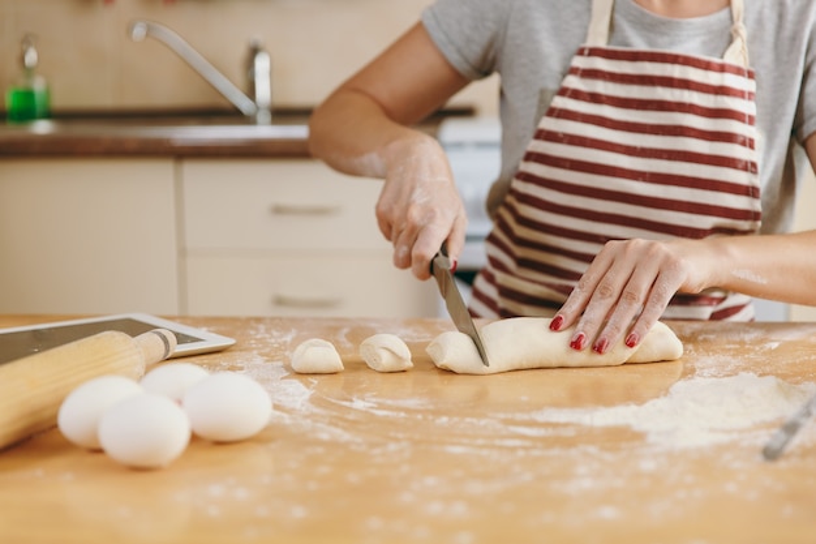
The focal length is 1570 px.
| depth order the white egg seen at (145, 431) vs the dough log - farther | The dough log. |
| distance the white egg seen at (145, 431) to the dough log seen at (541, 348) | 1.3 ft. |
| sensor-to-knife seen at (455, 300) distance | 4.5 ft. |
